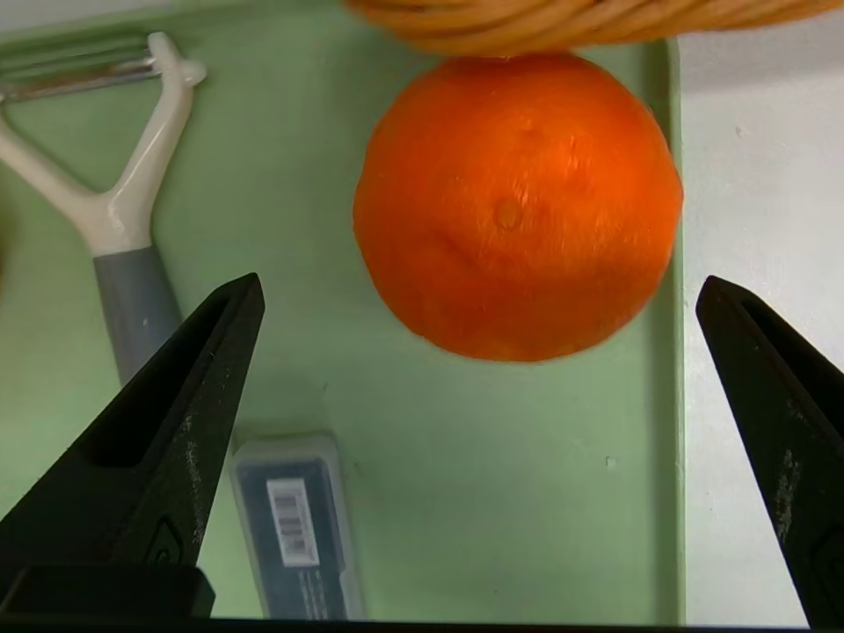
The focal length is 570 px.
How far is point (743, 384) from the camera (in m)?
0.11
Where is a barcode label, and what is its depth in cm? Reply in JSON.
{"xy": [286, 489], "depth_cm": 19.5}
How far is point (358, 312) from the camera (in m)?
0.20
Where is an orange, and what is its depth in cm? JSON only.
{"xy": [520, 192], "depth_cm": 10.8}
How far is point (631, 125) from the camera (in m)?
0.11
